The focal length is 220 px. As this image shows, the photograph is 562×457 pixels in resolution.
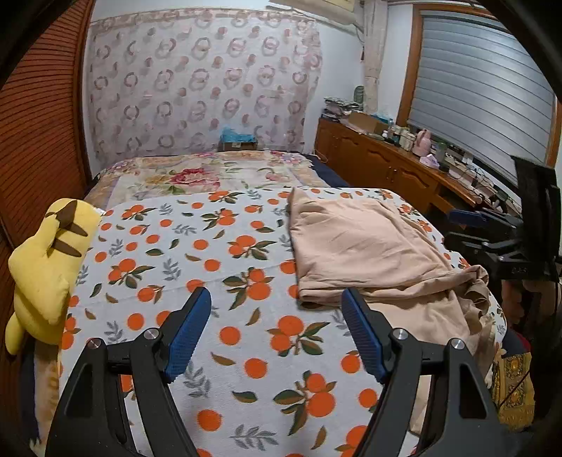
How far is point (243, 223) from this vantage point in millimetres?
307

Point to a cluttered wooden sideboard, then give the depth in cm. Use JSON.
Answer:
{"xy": [386, 161], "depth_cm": 135.0}

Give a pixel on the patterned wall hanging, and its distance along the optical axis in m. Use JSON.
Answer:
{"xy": [196, 84], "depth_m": 1.403}

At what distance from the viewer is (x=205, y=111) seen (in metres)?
1.59

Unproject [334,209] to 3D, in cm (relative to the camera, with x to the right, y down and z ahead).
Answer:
(10.4, -4.8, 37.1)

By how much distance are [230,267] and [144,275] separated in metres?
0.10

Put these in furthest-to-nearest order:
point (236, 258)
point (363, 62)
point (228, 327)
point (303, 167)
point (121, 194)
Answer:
point (363, 62) → point (303, 167) → point (121, 194) → point (236, 258) → point (228, 327)

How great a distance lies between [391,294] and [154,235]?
31.4 cm

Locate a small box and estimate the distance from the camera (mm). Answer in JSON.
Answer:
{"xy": [239, 140], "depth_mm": 1730}

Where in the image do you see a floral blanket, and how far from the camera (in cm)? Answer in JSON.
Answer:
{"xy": [196, 176], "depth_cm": 101.4}

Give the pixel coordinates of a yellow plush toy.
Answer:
(46, 260)

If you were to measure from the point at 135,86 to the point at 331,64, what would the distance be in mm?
1805

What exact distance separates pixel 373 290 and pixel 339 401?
13.7cm

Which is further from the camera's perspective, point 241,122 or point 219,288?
point 241,122

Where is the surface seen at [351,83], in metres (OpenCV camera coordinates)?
(0.793, -1.600, 1.761)

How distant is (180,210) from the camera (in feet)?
1.02

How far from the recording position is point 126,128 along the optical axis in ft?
4.53

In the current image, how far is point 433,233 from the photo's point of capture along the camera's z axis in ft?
1.28

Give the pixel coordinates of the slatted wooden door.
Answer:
(39, 140)

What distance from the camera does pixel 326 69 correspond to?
160.7 centimetres

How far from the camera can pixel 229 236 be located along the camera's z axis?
0.925 feet

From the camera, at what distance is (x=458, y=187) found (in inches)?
36.12

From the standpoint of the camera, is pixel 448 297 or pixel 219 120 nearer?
pixel 448 297
